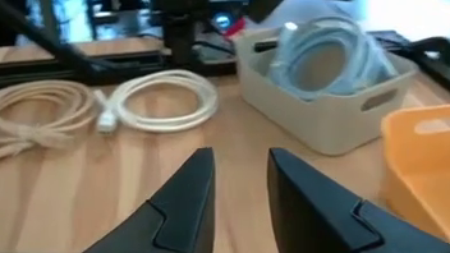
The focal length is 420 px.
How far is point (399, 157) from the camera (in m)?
0.401
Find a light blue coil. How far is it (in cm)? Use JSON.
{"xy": [324, 32], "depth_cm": 53.3}
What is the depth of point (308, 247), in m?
0.078
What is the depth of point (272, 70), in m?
0.545
